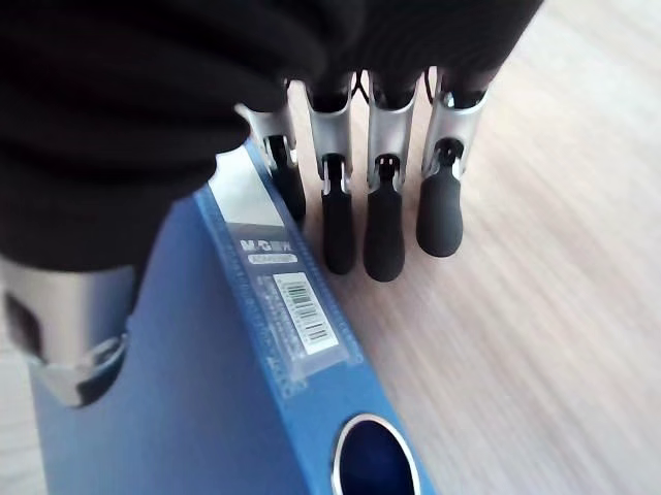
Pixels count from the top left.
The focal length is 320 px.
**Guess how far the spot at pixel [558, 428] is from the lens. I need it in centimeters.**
13.1

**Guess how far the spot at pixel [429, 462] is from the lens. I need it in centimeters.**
13.9

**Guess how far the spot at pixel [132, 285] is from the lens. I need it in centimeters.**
6.8

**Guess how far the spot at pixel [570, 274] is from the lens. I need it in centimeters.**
14.0

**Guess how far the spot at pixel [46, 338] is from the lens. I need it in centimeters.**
6.7

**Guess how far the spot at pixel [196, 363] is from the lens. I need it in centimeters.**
10.2

